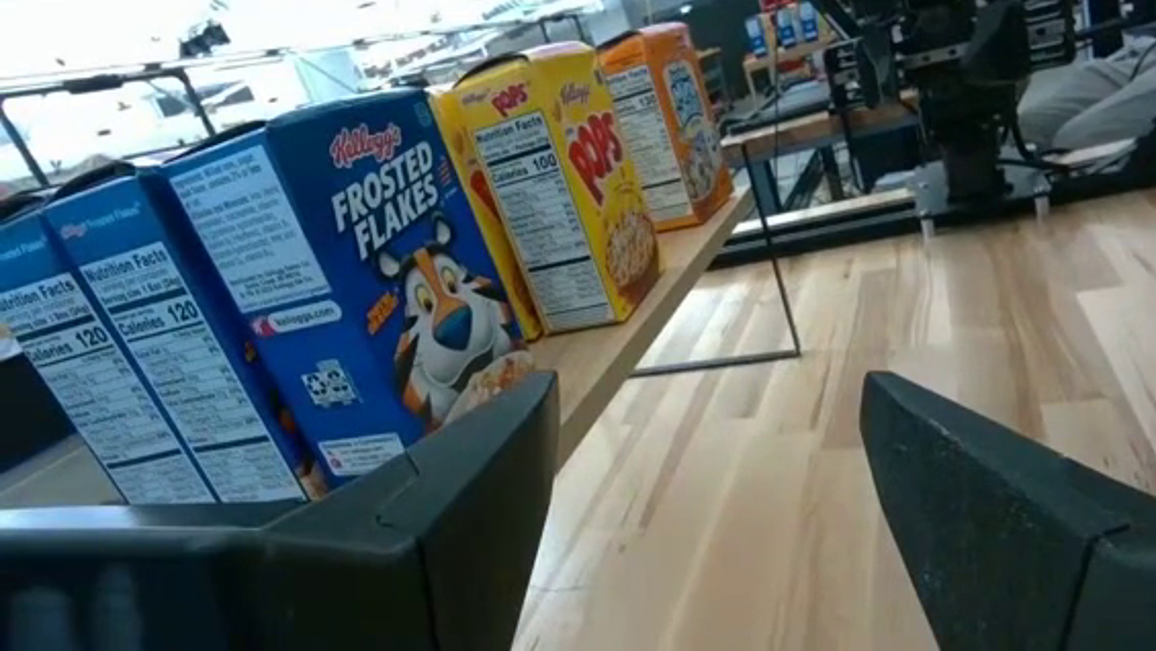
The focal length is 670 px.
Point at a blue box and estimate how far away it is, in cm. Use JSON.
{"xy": [324, 203], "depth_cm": 17.6}
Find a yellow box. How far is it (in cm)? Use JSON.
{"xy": [535, 95], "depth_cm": 27.1}
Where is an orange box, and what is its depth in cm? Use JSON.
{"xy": [647, 56], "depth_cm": 39.8}
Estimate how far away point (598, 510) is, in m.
0.433
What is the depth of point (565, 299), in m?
0.304
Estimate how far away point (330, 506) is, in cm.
6.3
